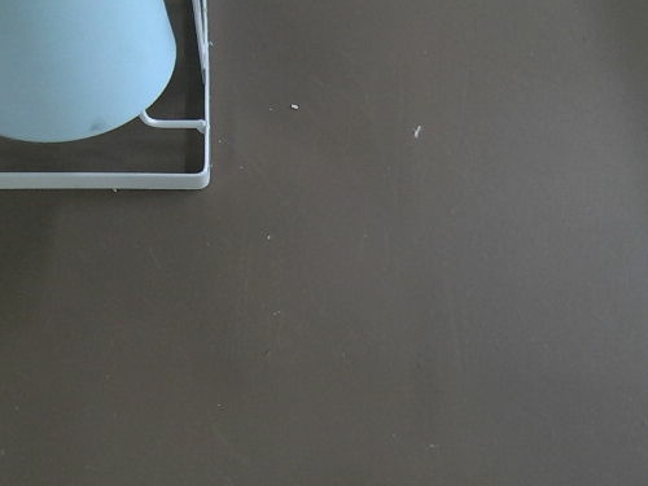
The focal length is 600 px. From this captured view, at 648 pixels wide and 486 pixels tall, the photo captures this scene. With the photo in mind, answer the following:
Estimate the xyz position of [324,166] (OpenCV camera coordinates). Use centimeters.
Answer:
(0.0, -3.7, 29.6)

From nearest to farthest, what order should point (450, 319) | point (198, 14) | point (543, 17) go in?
1. point (450, 319)
2. point (198, 14)
3. point (543, 17)

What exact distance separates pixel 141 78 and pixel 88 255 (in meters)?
0.106

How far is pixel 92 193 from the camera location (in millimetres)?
277

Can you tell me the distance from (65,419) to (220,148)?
5.46 inches

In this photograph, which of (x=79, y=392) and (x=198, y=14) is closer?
(x=79, y=392)

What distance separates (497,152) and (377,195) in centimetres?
6.9

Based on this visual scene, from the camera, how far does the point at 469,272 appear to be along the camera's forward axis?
28.9 cm

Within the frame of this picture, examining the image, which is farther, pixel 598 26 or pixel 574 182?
pixel 598 26

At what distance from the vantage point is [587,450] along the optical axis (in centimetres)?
27.1

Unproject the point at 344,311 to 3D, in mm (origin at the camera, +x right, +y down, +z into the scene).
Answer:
(9, 32, 276)

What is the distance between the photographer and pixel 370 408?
26.4 centimetres

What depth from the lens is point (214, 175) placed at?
288 millimetres

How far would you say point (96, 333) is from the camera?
0.849 feet

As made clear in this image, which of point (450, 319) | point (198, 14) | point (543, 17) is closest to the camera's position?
point (450, 319)

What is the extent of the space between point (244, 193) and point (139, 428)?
11.4 cm

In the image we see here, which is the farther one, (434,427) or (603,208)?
(603,208)

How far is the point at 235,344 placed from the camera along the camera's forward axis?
26.5 cm

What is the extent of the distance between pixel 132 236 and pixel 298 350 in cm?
9.1

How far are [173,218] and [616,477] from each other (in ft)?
0.772

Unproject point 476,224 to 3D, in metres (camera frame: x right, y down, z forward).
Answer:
(0.075, -0.009, 0.297)

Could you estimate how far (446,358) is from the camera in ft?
0.903

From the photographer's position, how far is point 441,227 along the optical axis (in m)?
0.295
